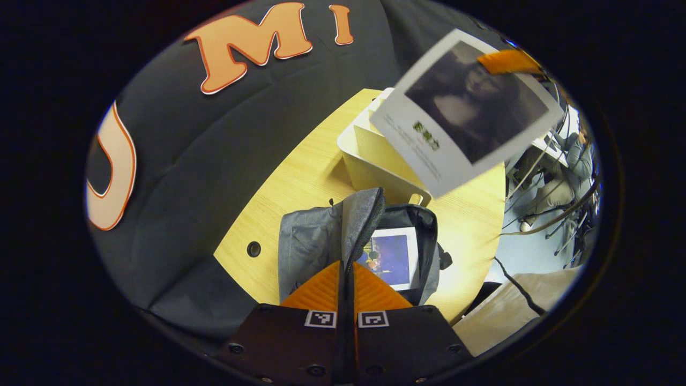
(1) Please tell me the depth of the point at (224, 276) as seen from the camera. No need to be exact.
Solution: Around 446 millimeters.
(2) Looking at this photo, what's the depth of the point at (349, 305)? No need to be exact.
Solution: Around 81 millimeters.
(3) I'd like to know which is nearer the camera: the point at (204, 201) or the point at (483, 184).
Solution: The point at (204, 201).
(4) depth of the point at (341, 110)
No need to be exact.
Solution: Around 715 millimeters.
